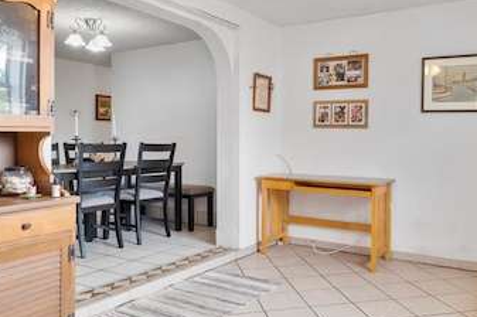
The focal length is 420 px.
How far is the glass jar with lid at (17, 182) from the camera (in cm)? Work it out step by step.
Opposite edges: (0, 180), (33, 180)
Physical size ≈ 15.5 cm
Size in pixels = 33 − 0 = 33 px
Depth = focal length × physical size ÷ size in pixels = 420 × 15.5 ÷ 33 = 197.3 cm
